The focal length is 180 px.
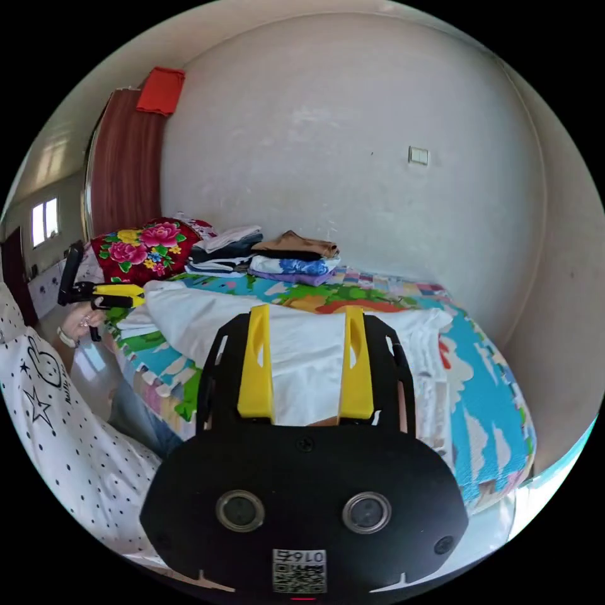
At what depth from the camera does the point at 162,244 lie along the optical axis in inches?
40.23

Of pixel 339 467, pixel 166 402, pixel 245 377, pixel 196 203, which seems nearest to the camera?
pixel 339 467

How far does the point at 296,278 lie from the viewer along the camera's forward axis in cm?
97.2

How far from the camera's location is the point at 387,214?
106.6cm

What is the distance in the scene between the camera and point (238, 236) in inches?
39.71

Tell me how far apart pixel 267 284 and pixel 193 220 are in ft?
3.777

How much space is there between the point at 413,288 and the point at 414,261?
0.270 meters

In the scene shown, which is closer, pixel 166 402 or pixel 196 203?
pixel 166 402

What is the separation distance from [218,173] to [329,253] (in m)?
1.319

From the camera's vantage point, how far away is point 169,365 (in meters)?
0.417

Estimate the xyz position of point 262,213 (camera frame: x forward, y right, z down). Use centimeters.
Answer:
(131.3, -34.7, -76.8)

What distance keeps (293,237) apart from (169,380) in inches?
44.35

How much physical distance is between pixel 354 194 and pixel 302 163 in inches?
17.49

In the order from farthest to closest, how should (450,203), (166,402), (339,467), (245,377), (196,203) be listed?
(196,203) → (450,203) → (166,402) → (245,377) → (339,467)

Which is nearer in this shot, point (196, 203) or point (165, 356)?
point (165, 356)

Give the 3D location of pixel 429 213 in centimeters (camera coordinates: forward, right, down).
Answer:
(96.1, 87.1, -65.8)

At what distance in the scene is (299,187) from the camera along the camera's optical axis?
1142mm

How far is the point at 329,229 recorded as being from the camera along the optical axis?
1235mm

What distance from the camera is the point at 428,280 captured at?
1163mm

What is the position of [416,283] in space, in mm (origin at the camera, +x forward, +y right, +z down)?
(1124, 803, -179)

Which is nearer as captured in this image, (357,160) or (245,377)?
(245,377)

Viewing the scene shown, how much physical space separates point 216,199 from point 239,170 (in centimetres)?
35.7

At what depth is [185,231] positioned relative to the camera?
1.190m
